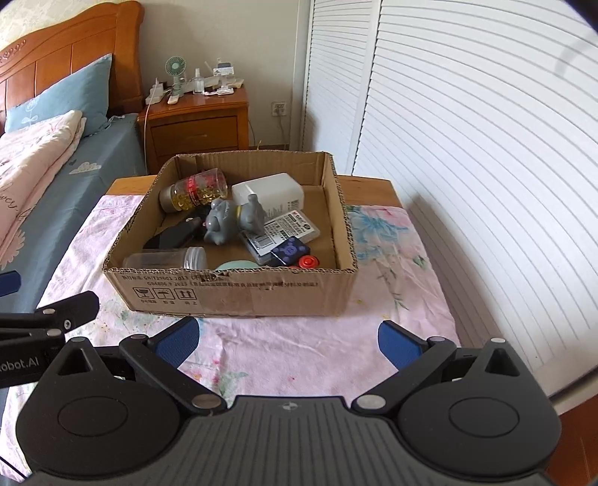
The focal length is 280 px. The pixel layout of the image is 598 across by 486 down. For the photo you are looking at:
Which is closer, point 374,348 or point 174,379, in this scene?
point 174,379

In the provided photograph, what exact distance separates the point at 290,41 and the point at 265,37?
0.131 m

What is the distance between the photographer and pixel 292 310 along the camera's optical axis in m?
0.281

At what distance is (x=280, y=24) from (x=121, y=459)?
1576 millimetres

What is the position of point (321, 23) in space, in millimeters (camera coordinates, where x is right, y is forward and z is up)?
(140, 905, 1029)

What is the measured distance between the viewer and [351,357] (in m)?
0.266

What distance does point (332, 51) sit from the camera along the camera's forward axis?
34.14 inches

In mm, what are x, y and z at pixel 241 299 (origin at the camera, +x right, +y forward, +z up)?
(-46, 265, -41)

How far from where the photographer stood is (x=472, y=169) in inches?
14.71

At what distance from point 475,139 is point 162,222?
507mm

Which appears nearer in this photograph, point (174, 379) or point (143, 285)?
point (174, 379)

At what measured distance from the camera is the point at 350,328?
290mm

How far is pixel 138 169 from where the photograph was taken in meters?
1.005

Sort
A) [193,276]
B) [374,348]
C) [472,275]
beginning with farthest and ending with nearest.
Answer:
[472,275]
[374,348]
[193,276]

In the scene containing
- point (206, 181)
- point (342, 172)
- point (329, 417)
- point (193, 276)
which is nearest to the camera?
point (329, 417)

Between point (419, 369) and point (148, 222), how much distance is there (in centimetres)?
35.2

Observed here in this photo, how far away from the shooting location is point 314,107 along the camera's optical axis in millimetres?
1219

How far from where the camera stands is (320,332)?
0.287 meters

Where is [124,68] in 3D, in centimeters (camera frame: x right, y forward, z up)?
(-74.6, 87.7, 85.3)

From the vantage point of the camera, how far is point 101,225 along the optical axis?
38.6 cm

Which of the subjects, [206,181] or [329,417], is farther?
[206,181]

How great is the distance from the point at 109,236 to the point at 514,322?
64.5cm

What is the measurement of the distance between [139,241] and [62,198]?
560 mm
